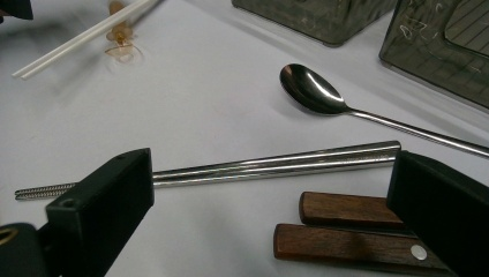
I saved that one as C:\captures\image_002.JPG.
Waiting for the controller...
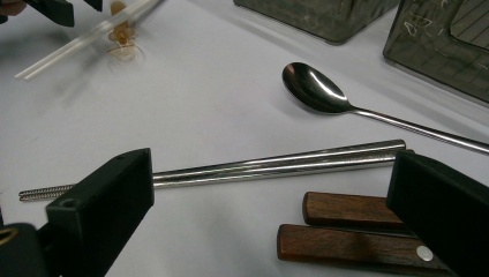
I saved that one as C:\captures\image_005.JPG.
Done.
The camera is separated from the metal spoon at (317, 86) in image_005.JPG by 167 millimeters.
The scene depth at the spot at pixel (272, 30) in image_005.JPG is 243 millimeters.
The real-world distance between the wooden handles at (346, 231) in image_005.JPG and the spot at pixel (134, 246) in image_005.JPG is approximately 106 millimeters.
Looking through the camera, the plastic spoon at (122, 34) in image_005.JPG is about 268 millimeters away.
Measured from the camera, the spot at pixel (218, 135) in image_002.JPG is 171 millimeters away.
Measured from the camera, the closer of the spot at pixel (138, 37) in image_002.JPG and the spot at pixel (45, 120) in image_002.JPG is the spot at pixel (45, 120) in image_002.JPG.
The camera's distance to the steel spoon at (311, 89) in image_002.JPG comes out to 168 millimeters.
